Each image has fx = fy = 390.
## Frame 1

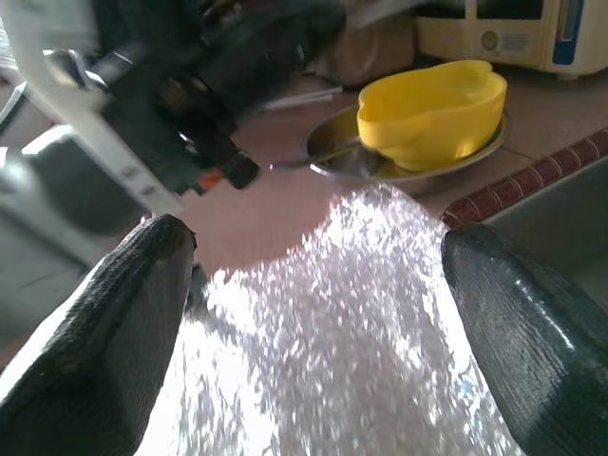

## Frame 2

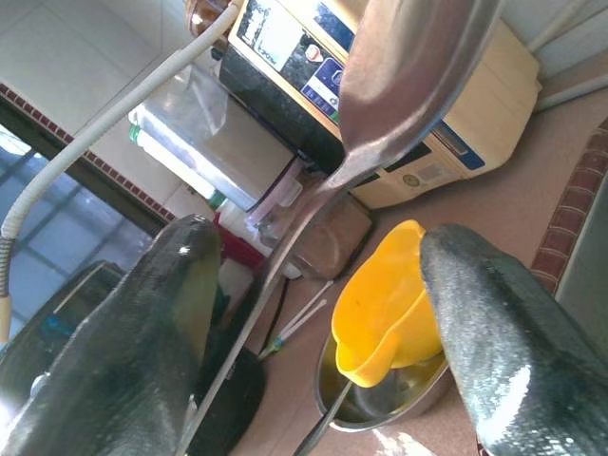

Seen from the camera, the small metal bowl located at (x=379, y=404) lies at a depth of 27 centimetres.
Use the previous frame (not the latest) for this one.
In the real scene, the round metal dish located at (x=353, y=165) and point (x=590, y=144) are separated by 18 centimetres, point to point.
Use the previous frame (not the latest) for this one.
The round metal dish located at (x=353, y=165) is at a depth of 31 centimetres.
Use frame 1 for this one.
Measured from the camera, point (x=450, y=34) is 42 centimetres away.
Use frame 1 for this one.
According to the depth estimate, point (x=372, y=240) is 21 centimetres from the camera.
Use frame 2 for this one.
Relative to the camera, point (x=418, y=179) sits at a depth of 39 centimetres.
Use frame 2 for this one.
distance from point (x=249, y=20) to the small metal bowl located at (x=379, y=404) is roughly 35 centimetres
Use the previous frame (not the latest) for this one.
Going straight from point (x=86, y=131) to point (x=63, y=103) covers 1 centimetre.
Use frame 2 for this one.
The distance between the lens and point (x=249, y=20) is 36 centimetres.
